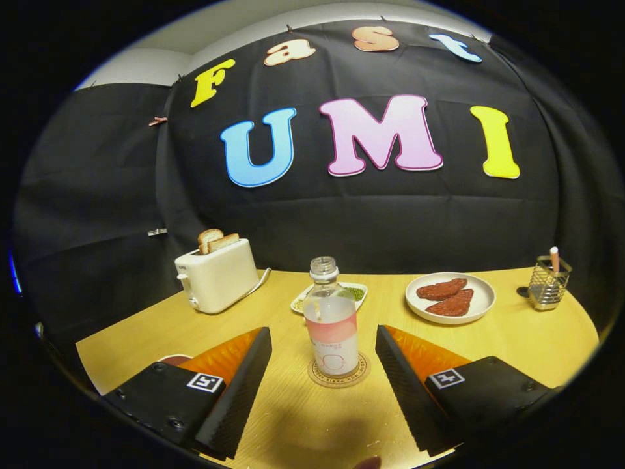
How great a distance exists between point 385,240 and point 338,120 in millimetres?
451

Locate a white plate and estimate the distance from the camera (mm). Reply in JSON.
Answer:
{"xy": [450, 297], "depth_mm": 365}

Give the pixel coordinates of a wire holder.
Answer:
[549,283]

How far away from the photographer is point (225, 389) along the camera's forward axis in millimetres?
63

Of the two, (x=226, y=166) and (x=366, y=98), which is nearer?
(x=366, y=98)

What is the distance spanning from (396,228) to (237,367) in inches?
23.33

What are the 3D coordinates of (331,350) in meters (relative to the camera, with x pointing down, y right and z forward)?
(0.148, 0.019, 0.205)

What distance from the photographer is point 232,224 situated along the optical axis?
0.794 m

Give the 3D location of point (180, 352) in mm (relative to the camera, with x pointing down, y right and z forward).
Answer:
(262, -270, 297)

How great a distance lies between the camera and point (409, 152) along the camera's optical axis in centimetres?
53.0

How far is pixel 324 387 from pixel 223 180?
81.4 centimetres

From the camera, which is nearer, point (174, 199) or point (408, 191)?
point (408, 191)

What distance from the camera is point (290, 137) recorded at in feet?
2.073

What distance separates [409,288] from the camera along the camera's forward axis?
0.426 metres

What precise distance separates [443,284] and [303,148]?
1.955ft

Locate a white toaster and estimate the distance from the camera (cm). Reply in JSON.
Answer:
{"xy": [217, 276], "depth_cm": 47.0}

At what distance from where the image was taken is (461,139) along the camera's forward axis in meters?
0.462

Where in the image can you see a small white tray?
[352, 293]

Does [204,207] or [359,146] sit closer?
[359,146]

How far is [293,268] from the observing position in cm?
74.6

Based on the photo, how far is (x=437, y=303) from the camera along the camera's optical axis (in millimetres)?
371

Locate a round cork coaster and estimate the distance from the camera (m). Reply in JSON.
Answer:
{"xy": [361, 374], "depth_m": 0.211}

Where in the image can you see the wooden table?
(509, 338)
